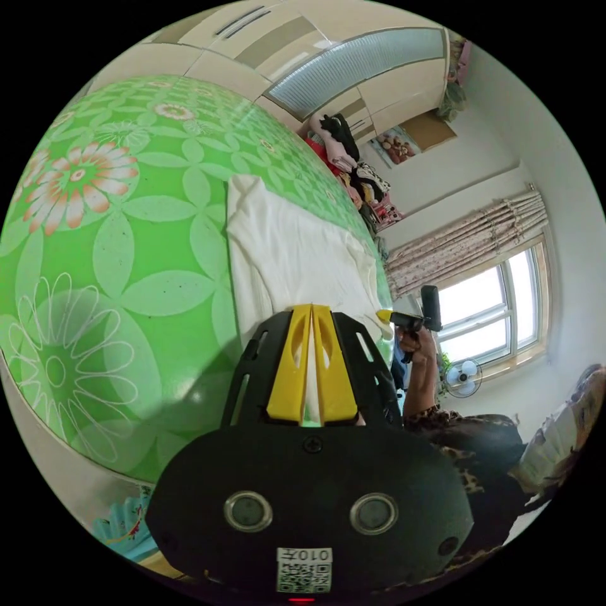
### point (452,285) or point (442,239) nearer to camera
point (442,239)

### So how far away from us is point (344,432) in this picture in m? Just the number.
0.05

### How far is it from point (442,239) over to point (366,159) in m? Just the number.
1.32

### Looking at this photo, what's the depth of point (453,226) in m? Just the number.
1.35

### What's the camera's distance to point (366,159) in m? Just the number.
1.64

